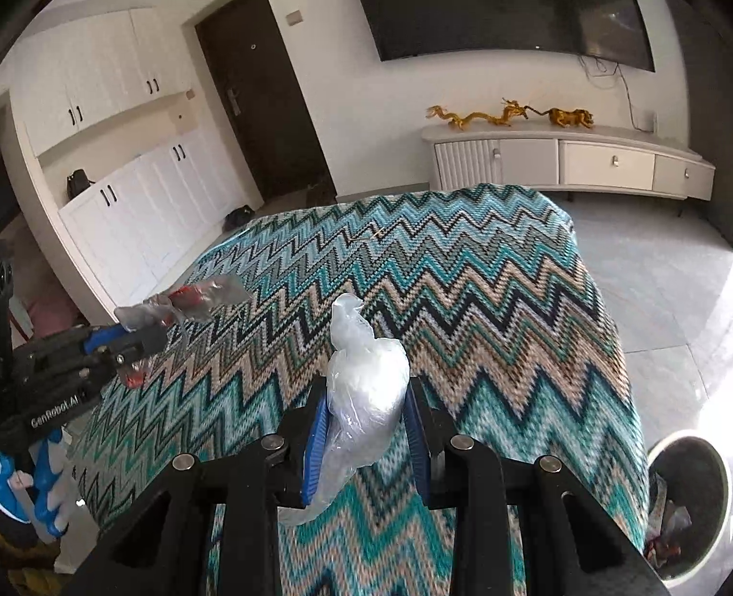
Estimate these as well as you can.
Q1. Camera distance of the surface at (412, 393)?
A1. 10.3 centimetres

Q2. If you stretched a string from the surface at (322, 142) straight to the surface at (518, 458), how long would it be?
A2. 176.5 centimetres

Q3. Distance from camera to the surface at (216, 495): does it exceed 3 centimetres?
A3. Yes

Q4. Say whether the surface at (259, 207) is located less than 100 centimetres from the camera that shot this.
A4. No

